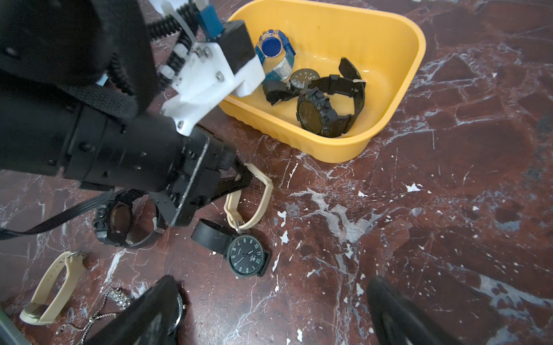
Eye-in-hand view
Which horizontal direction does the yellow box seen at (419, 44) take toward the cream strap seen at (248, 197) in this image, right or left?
left
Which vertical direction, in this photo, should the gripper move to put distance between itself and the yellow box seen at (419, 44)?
down
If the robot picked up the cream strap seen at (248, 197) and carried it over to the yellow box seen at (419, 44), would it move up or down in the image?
up
